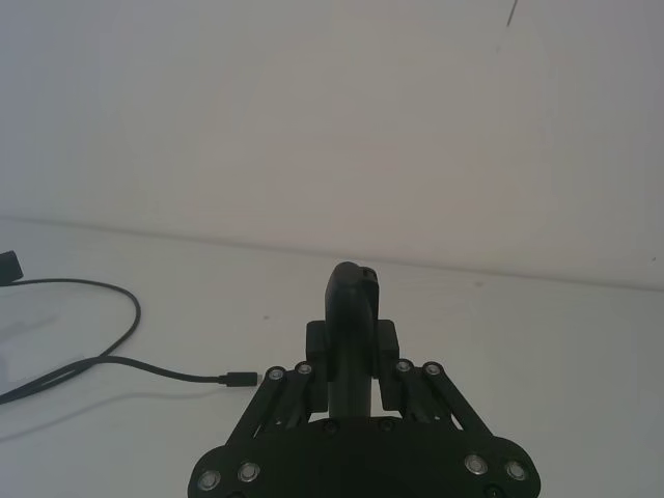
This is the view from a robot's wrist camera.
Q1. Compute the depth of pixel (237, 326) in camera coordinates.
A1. Depth: 15.4 inches.

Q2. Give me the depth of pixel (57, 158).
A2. 22.8 inches.

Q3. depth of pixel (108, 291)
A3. Its depth is about 17.2 inches.

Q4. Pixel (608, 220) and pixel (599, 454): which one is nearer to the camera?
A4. Pixel (599, 454) is nearer.

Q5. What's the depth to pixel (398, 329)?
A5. Depth: 15.6 inches.

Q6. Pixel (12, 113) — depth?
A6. It's about 21.9 inches away.

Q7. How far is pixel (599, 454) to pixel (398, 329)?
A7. About 7.1 inches, straight-line.

